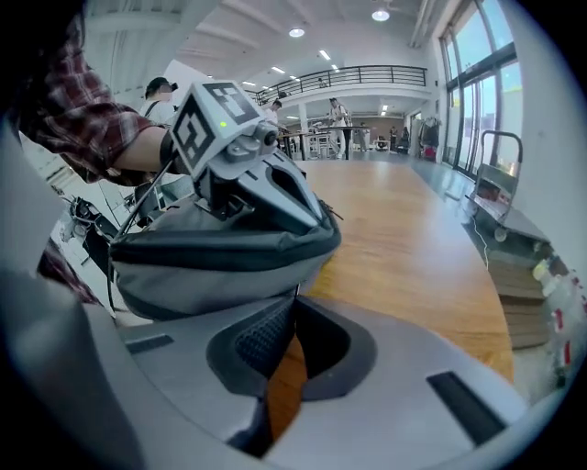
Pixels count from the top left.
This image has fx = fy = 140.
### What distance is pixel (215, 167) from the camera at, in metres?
0.106 metres.

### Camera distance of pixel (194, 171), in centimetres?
11.2 centimetres.

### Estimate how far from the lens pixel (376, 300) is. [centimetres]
12.6 centimetres.

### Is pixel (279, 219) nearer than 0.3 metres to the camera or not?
Yes.

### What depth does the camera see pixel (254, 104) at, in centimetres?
12.1 centimetres.

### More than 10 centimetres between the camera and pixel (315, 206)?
Yes.

